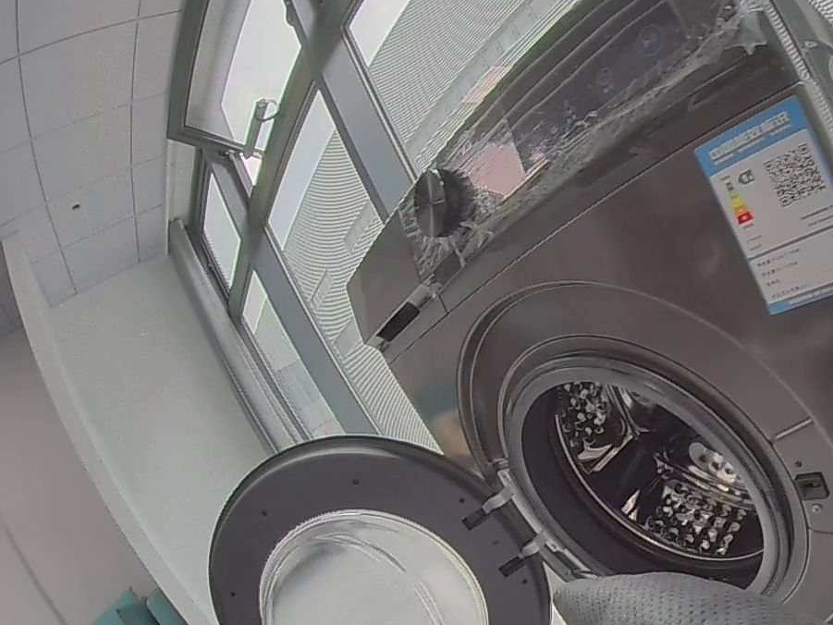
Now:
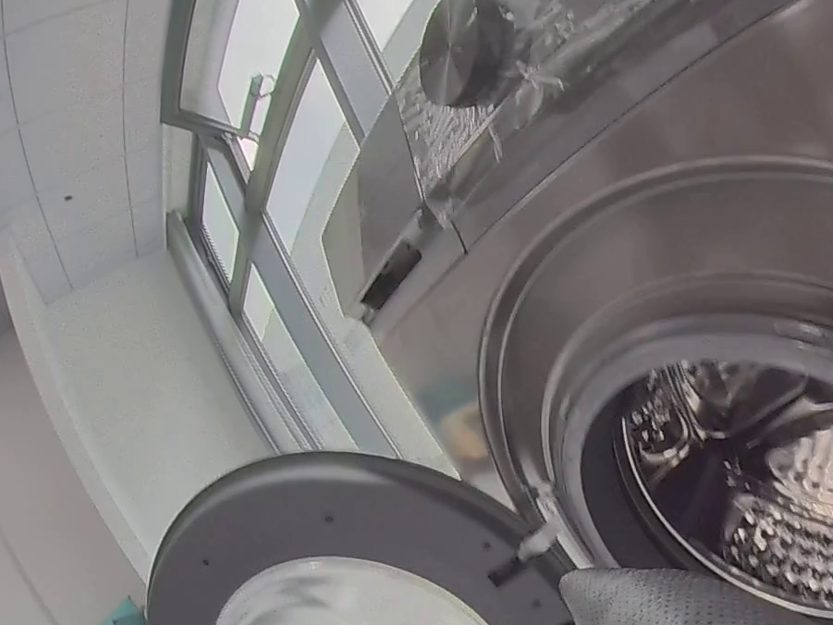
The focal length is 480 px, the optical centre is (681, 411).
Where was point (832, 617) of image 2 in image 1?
[701, 558]
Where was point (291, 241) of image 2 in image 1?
[286, 246]
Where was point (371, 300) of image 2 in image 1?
[384, 334]
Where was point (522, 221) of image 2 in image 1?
[478, 300]
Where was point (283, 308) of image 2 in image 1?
[282, 312]
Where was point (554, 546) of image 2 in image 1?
[508, 503]
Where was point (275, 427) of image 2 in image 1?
[269, 421]
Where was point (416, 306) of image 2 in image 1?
[415, 342]
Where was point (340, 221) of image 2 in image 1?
[361, 280]
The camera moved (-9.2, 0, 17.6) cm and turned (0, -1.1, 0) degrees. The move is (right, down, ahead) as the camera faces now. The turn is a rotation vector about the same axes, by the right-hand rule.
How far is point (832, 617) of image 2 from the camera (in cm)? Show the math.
Match in image 1: (701, 558)
Lens distortion: too large to triangulate
Depth ≈ 40.2 cm
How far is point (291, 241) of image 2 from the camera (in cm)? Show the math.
Match in image 1: (286, 246)
Lens distortion: too large to triangulate
Depth ≈ 192.8 cm
